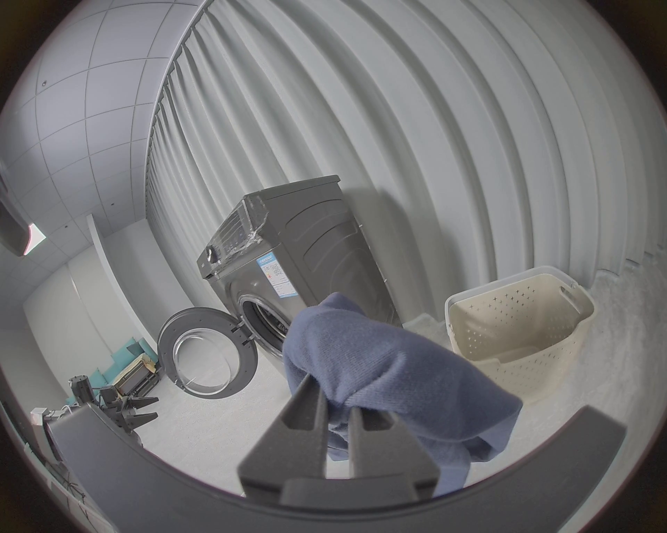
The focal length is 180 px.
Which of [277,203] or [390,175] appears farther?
[390,175]

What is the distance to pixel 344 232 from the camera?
0.573 meters

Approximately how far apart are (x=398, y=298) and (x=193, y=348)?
983 mm

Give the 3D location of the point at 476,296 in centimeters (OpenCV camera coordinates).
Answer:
(43.2, 9.2, 45.6)

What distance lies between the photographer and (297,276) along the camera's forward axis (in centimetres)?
38.9

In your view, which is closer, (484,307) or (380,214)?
(484,307)

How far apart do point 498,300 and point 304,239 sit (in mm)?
605

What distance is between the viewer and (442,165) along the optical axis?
546mm

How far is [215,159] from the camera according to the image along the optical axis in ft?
3.311

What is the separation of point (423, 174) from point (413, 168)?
0.054 meters

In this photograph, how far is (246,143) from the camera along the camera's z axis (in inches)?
32.87

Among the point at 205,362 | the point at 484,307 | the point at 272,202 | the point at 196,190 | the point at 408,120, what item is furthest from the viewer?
the point at 196,190

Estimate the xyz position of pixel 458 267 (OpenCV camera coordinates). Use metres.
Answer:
(0.574, 0.007, 0.732)

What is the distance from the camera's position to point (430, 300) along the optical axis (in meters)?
0.822

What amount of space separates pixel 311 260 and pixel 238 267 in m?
0.211

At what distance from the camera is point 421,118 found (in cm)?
49.3

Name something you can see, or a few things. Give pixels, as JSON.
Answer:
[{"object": "basket", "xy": [521, 327]}]

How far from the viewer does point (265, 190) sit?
1.198 feet
